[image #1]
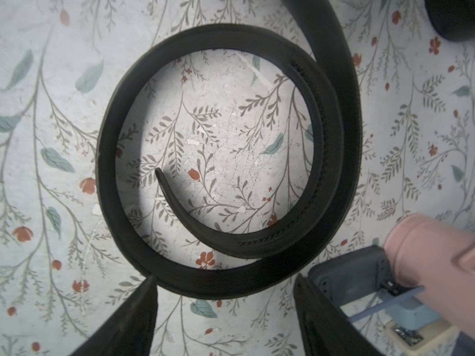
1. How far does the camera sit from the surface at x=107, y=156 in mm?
139 millimetres.
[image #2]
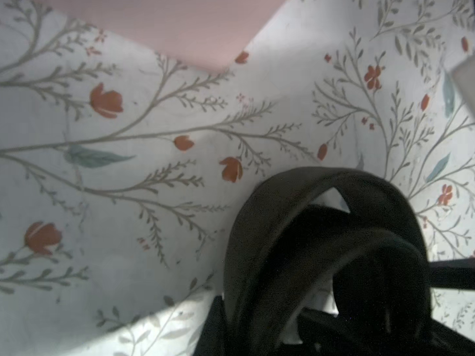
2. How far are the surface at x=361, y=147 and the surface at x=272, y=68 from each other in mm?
68 millimetres.
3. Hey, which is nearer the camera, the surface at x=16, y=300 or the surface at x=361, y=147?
The surface at x=16, y=300.
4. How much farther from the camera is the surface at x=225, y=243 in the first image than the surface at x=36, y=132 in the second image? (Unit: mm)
100 millimetres.
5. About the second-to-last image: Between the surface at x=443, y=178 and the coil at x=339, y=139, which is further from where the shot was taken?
The surface at x=443, y=178.
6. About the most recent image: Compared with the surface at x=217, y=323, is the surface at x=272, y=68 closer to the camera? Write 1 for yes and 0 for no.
0
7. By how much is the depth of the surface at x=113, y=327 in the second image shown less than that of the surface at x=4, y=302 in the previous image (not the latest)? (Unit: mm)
56 millimetres.
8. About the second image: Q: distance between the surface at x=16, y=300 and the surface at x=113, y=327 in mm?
36 millimetres.
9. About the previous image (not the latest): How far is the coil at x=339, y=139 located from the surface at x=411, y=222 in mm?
171 millimetres.
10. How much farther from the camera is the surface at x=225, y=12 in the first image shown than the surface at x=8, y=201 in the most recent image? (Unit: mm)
78 millimetres.
